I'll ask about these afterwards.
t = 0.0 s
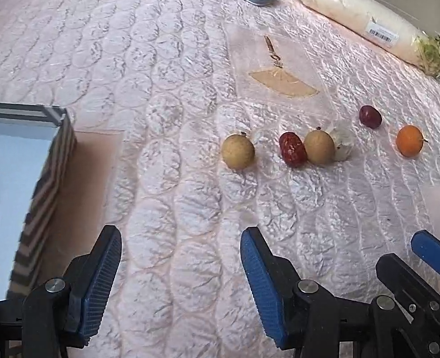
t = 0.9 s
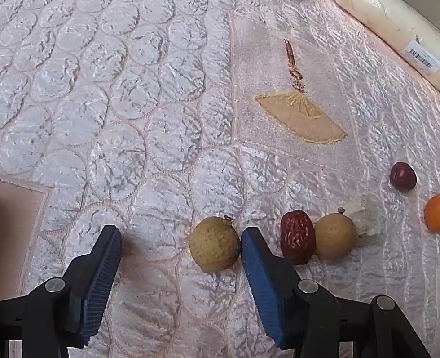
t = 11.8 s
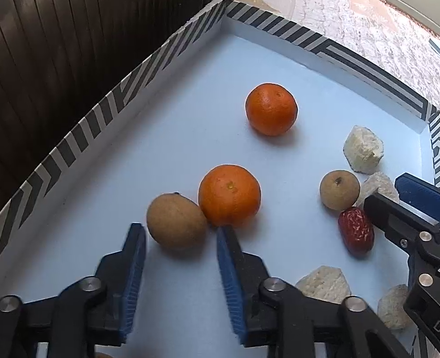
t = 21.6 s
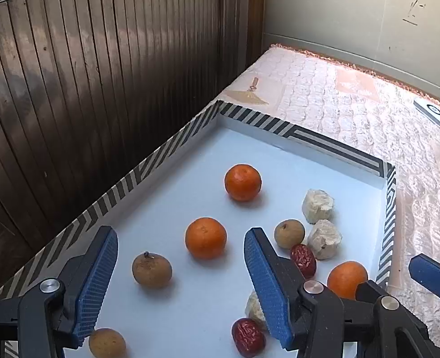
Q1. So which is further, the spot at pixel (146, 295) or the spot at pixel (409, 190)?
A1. spot at pixel (409, 190)

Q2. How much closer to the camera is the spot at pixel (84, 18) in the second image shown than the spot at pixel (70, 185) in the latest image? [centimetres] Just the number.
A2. 16.0

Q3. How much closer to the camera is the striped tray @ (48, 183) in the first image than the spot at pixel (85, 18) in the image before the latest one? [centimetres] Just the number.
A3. 10.9

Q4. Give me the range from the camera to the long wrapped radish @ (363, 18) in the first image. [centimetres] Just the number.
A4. 33.7

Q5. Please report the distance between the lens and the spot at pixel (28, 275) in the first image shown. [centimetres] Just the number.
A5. 11.3

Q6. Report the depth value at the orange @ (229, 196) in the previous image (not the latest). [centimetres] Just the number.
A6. 12.7

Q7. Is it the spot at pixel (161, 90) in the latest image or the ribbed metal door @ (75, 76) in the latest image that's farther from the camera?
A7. spot at pixel (161, 90) in the latest image

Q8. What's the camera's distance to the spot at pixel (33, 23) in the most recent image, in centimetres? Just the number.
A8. 19.5

